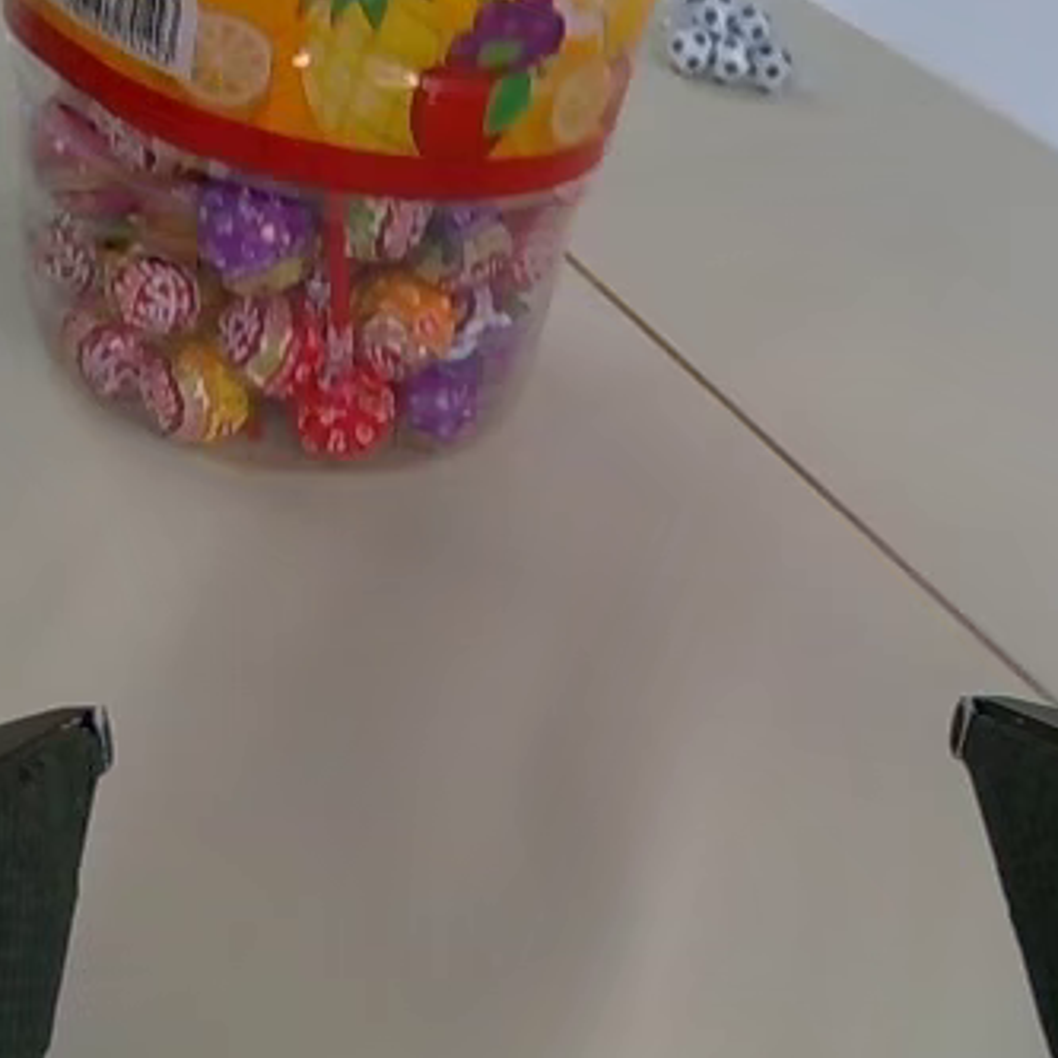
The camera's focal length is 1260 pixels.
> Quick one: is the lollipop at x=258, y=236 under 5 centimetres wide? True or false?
True.
